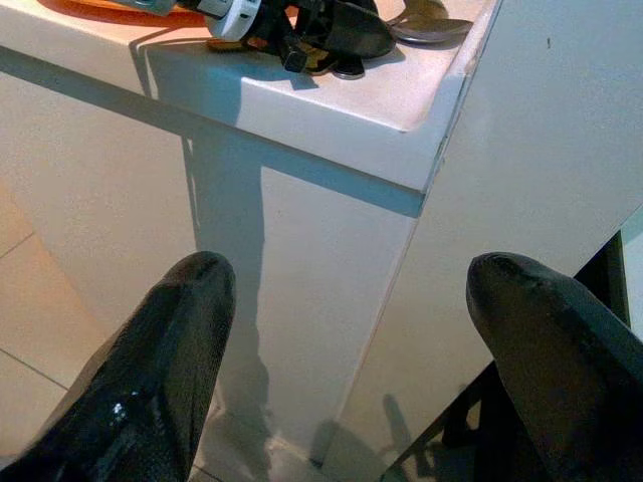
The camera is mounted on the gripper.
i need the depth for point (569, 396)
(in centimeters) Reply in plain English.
The range from the camera to point (569, 396) is 6.8 cm.
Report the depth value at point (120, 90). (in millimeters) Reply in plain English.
In camera coordinates, point (120, 90) has a depth of 309 mm.
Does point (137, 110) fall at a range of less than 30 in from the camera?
Yes
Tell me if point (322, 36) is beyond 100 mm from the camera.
Yes
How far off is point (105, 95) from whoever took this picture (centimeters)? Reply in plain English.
The camera sees point (105, 95) at a depth of 32.2 cm.
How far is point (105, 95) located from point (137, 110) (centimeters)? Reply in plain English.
The direct distance between point (105, 95) and point (137, 110) works out to 3.3 cm.
